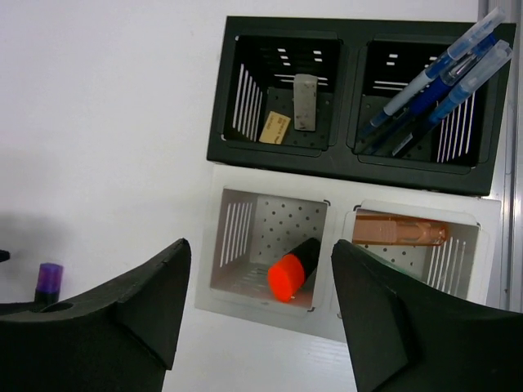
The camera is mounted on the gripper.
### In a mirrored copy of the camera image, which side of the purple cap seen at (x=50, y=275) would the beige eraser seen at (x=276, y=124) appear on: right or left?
left

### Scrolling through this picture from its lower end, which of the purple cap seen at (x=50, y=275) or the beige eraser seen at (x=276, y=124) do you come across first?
the purple cap

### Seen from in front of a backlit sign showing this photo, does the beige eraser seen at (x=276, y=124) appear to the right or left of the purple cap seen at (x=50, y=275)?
right

